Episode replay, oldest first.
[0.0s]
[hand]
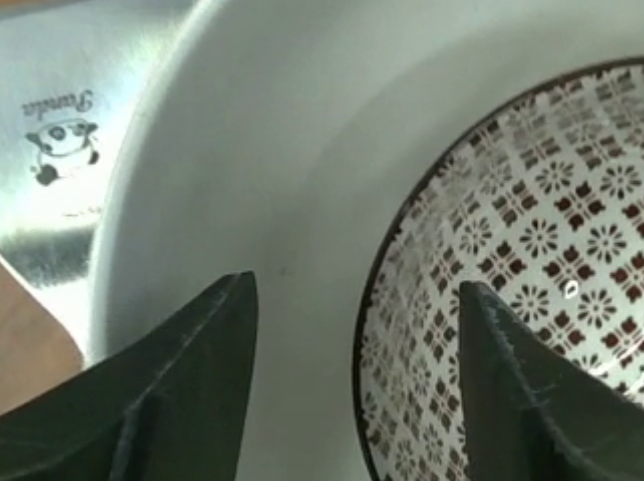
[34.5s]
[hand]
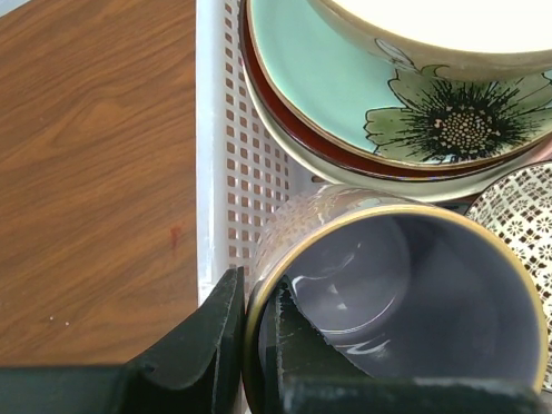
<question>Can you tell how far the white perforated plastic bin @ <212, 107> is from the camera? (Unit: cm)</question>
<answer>Somewhere near 25.4 centimeters.</answer>
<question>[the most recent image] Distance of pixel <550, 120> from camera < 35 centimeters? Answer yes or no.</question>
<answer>yes</answer>
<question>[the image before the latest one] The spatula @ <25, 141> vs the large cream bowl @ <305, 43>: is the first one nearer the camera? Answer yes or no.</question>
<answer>no</answer>
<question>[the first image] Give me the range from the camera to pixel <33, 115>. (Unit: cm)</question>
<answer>It's 21.2 centimeters away.</answer>
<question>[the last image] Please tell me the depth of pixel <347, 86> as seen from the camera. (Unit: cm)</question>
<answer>The camera is 23.7 centimeters from pixel <347, 86>.</answer>
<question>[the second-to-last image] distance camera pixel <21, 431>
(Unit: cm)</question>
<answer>Estimated at 8.2 centimeters.</answer>
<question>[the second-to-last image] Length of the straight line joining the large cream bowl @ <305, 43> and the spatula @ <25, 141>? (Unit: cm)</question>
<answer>That's roughly 9.8 centimeters.</answer>
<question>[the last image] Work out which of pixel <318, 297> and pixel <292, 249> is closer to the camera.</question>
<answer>The closer one is pixel <292, 249>.</answer>
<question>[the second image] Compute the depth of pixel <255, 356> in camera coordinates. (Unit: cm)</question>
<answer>I'd say 11.1 centimeters.</answer>
